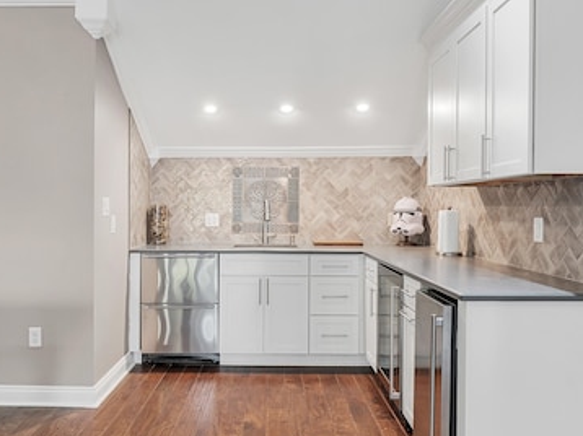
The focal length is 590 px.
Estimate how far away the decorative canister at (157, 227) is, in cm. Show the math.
Endpoints: (157, 204), (157, 245)
True size ≈ 33.2 cm
Apparent size = 245 − 204 = 41 px
Depth = focal length × true size ÷ apparent size = 590 × 33.2 ÷ 41 = 477.8 cm
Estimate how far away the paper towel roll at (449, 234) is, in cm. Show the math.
Endpoints: (447, 208), (447, 255)
True size ≈ 30.8 cm
Apparent size = 255 − 208 = 47 px
Depth = focal length × true size ÷ apparent size = 590 × 30.8 ÷ 47 = 386.6 cm
